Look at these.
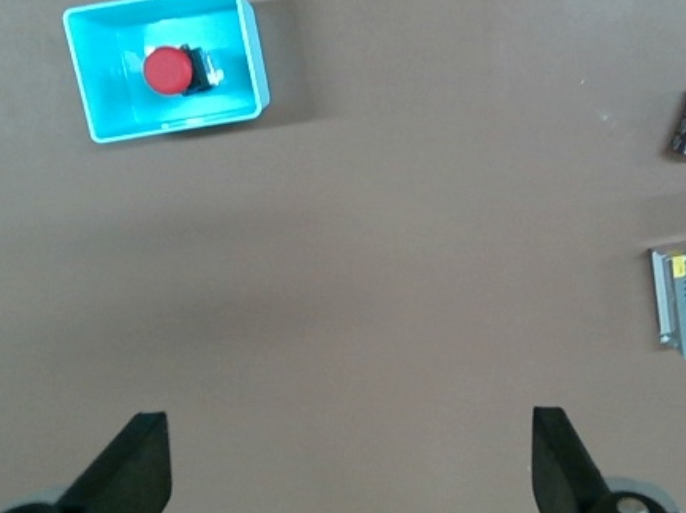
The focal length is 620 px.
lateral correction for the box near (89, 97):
left
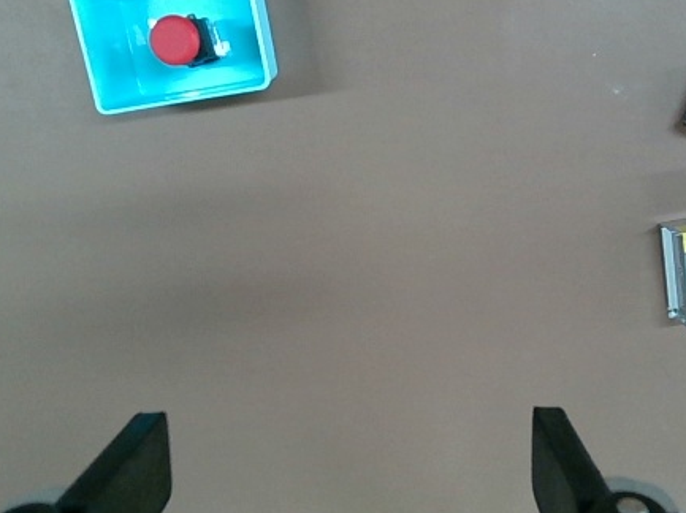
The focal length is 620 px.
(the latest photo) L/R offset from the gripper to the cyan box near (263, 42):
left: 9.3 cm
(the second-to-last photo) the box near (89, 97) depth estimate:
50.2 cm
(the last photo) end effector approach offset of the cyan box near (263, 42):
33.5 cm
